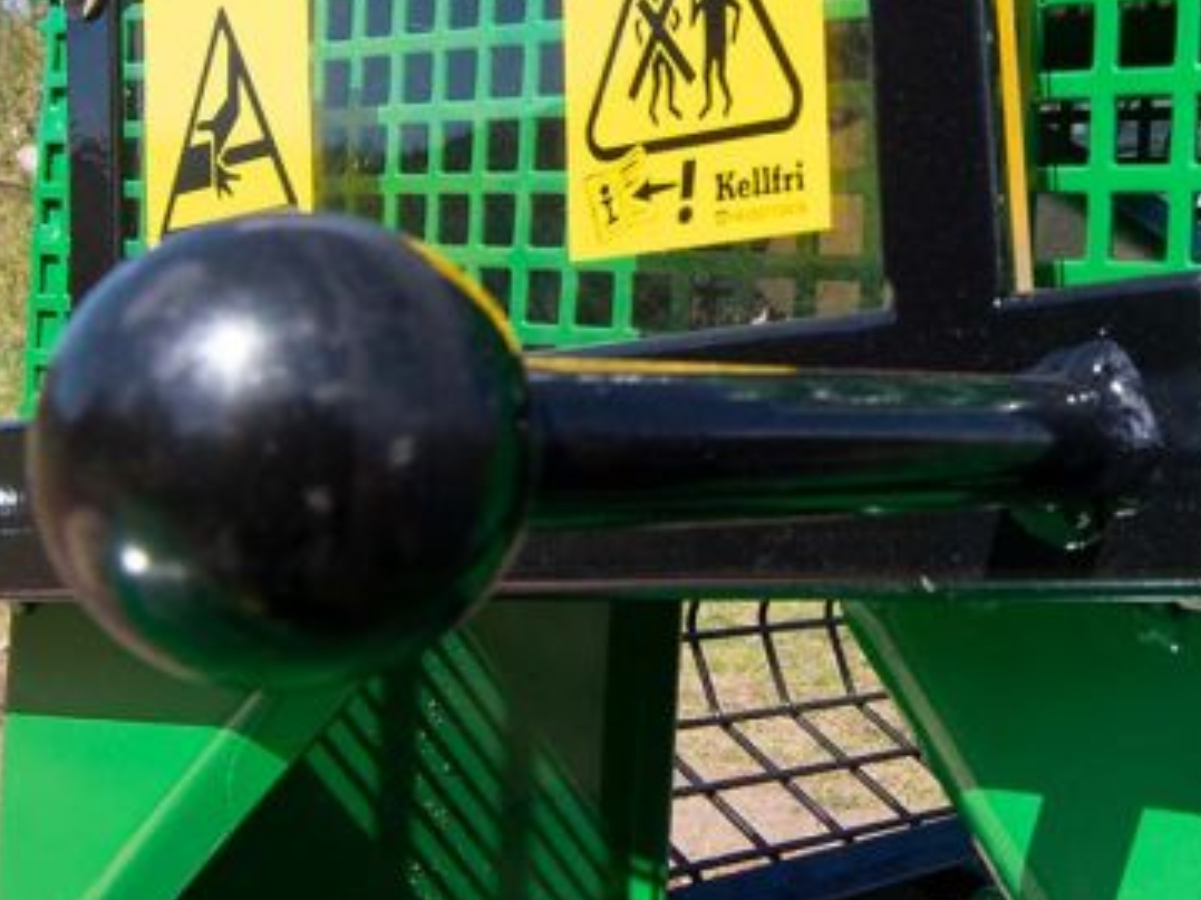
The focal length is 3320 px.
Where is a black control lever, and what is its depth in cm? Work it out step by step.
Pixel: (439, 446)
Endpoints: (28, 456), (1152, 436)
Size in the image = √((1152 - 28)² + (456 - 436)²) = 1124 px
True size ≈ 15.9 cm
Distance from the camera = focal length × true size / size in the image = 3320 × 15.9 / 1124 = 47.0 cm
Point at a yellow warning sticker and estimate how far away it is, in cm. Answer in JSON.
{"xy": [697, 35], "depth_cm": 74.0}
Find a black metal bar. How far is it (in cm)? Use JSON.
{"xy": [817, 553], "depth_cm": 67.4}
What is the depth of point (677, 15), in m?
0.744
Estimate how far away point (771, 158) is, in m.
0.724
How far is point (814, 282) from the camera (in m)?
0.729
